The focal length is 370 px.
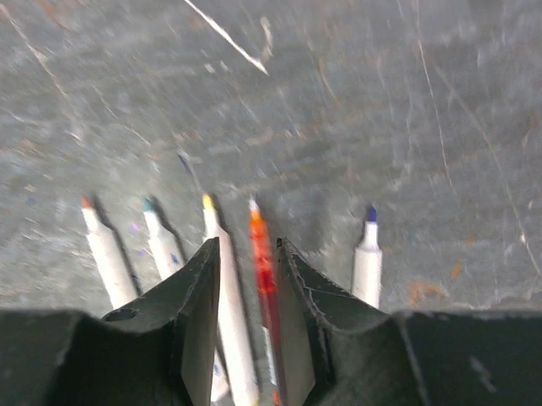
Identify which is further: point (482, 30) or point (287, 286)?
point (482, 30)

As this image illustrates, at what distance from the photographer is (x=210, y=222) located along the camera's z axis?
0.596ft

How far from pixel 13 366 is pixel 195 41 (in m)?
0.178

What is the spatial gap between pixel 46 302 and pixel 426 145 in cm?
21.4

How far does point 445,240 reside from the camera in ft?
0.599

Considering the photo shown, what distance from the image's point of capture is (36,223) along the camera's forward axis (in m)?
0.189

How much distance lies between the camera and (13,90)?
18.5 cm

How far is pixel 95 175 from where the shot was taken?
0.186m

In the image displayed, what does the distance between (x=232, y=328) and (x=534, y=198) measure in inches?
6.26

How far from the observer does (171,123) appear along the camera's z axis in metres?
0.183

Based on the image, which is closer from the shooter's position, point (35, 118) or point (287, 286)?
point (287, 286)

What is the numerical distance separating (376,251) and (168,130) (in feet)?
0.390

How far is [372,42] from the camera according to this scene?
0.582ft

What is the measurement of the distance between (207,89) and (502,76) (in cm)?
14.0

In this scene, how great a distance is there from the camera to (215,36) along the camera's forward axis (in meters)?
0.180

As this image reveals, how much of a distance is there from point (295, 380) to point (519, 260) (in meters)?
0.154

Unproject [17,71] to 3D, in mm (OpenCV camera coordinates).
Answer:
(-133, -69, 184)

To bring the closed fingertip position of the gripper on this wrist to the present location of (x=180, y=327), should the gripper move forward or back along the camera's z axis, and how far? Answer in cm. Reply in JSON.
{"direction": "back", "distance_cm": 8.6}

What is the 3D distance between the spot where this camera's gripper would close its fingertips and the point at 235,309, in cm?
5.0

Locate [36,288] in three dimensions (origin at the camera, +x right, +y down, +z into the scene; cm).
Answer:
(-12.7, 4.6, 19.1)

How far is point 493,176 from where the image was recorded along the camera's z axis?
0.180m

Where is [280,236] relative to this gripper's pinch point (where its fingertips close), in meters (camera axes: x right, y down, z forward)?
(0.014, 0.000, 0.036)

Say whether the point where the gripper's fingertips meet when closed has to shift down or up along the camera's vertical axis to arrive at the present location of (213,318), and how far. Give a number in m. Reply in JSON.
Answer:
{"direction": "down", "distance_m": 0.017}

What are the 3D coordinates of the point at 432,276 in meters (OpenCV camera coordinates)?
(0.079, 0.036, 0.184)
